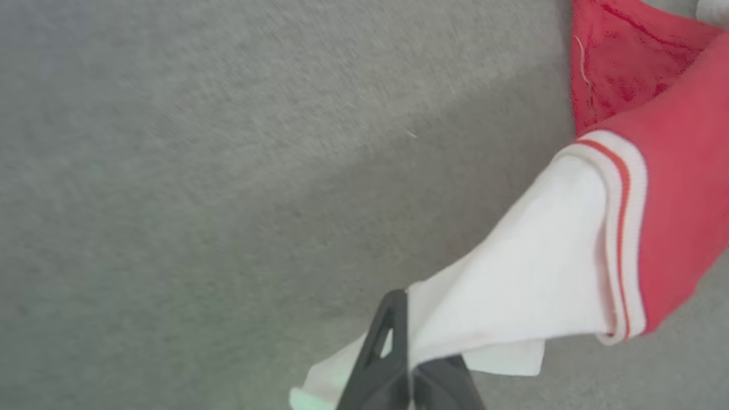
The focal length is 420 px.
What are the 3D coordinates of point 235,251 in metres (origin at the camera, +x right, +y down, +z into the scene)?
(-0.049, 0.018, 0.167)

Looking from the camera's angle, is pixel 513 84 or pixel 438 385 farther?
pixel 513 84

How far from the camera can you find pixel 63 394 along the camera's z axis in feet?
0.48

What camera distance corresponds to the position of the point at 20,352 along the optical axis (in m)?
0.15

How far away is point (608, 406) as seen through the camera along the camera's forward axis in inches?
8.02

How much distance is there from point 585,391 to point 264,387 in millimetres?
161

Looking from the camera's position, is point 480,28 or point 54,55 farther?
point 480,28

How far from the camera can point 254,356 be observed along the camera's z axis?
0.532ft

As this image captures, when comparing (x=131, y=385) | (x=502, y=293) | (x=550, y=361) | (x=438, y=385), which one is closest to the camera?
(x=438, y=385)

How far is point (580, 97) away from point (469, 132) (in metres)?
0.07

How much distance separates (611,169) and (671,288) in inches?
1.69

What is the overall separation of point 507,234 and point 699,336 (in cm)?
22.6

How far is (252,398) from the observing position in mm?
160

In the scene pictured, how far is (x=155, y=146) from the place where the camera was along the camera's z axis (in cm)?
16.8

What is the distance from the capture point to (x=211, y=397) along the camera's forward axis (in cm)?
15.7

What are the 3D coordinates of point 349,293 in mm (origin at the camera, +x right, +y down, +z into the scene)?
(-6, 37, 174)

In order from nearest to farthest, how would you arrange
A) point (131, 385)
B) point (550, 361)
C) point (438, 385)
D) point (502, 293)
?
point (438, 385), point (502, 293), point (131, 385), point (550, 361)

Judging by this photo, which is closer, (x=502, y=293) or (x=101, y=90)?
(x=502, y=293)

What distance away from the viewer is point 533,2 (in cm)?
22.6

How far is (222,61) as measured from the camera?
0.592 feet

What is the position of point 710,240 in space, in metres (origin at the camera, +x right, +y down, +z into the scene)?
(0.114, 0.011, 0.123)

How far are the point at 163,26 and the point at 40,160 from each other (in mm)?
68

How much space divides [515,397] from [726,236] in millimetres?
115
